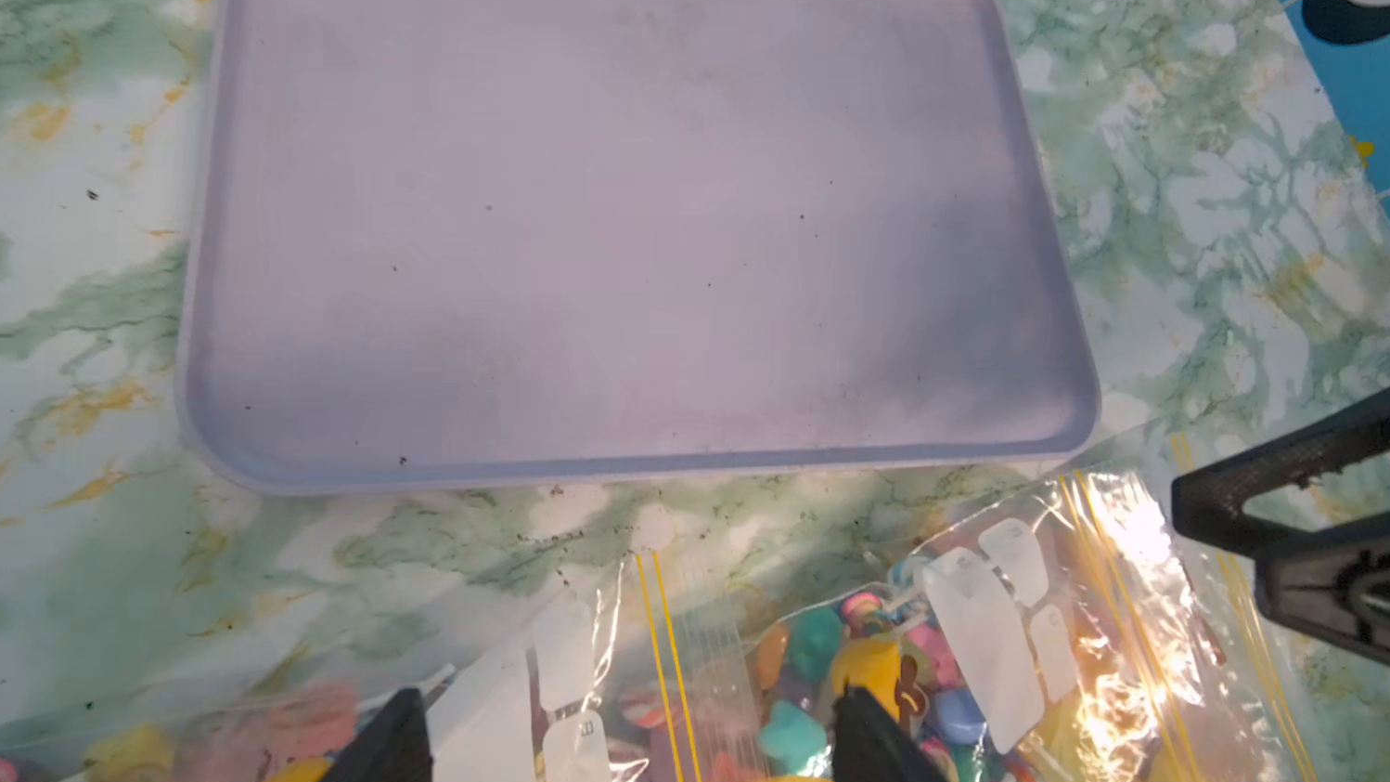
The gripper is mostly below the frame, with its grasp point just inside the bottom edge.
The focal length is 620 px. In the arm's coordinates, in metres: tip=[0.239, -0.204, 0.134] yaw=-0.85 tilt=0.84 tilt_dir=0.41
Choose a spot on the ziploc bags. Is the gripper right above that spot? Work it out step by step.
Ziploc bags: at (1126, 714)
Going straight down, the gripper lands at: (500, 650)
Error right in the picture ≈ 0.216 m
Error up in the picture ≈ -0.024 m
Picture right, in the arm's axes = (cos(yaw), sin(yaw)) = (cos(-0.85), sin(-0.85)) = (0.660, -0.751)
Picture up, in the arm's axes = (-sin(yaw), cos(yaw)) = (0.751, 0.660)
Move = error right · picture right + error up · picture up = 0.216 · (0.660, -0.751) + (-0.024) · (0.751, 0.660) = (0.125, -0.178) m
Goal = tip + move = (0.239, -0.204) + (0.125, -0.178) = (0.364, -0.382) m
Distance to move = √(0.125² + (-0.178)²) = 0.218 m
Lined up (within 0.02 m)? 0.218 ≥ 0.02, so no
